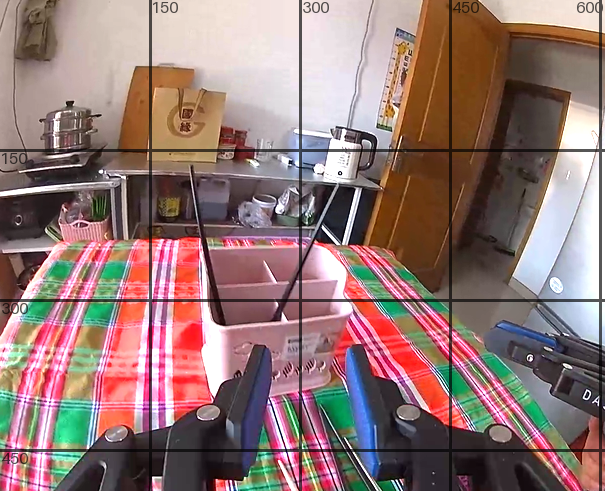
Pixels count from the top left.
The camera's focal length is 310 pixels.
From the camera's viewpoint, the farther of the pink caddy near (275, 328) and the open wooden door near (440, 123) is the open wooden door.
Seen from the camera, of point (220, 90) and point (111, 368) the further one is point (220, 90).
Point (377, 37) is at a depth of 4.9 ft.
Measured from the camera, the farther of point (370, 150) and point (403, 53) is point (403, 53).
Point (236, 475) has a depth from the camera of 0.2 ft.
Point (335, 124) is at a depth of 5.5 ft.
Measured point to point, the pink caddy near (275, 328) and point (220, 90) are 4.8 ft apart.
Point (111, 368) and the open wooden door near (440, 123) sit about 5.4 ft from each other.
